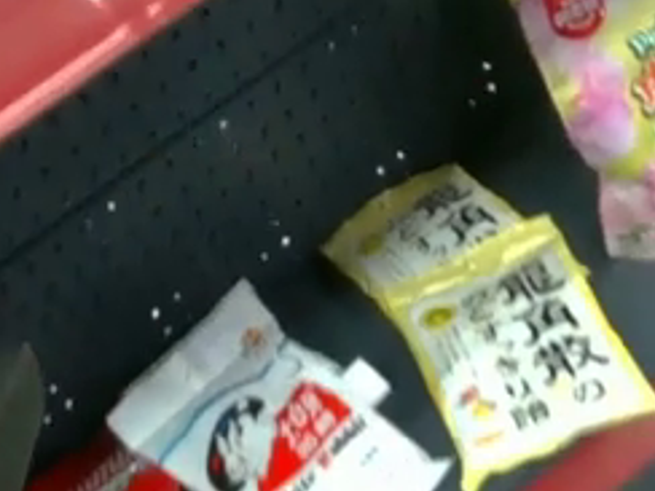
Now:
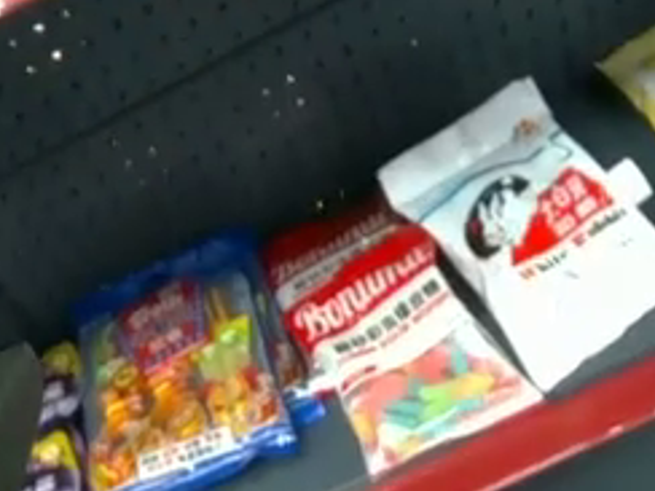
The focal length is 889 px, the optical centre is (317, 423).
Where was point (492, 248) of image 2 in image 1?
[237, 484]
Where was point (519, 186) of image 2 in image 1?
[255, 409]
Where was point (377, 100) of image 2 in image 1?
[99, 328]
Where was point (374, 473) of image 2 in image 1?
out of view
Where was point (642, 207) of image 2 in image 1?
[382, 409]
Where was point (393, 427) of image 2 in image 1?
out of view
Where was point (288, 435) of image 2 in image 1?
out of view
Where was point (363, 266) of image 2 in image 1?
out of view
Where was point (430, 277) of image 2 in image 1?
out of view
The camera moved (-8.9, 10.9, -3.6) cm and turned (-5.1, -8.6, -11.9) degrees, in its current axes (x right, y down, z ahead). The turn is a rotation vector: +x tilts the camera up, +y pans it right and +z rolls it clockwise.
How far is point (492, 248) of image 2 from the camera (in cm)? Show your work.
In image 1: (237, 484)
Lens distortion: small
Corrected for the turn = (237, 484) rotated by (5.1, 8.6, 11.9) degrees = (367, 401)
Shift in y = 401 - 248 = 153 px
Pixels from centre = 401 - 423 = -22 px
Depth = (focal length * move down - pixels from centre * move ahead) / shift = (889 * 10.9 - (-22) * (-3.6)) / 153 = (9690.1 - 79.2) / 153 = 9610.9 / 153 = 62.8 cm
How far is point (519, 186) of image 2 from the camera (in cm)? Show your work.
In image 1: (255, 409)
Lens distortion: small
Corrected for the turn = (255, 409) rotated by (5.1, 8.6, 11.9) degrees = (400, 331)
Shift in y = 331 - 186 = 145 px
Pixels from centre = 331 - 423 = -92 px
Depth = (focal length * move down - pixels from centre * move ahead) / shift = (889 * 10.9 - (-92) * (-3.6)) / 145 = (9690.1 - 331.2) / 145 = 9358.9 / 145 = 64.5 cm
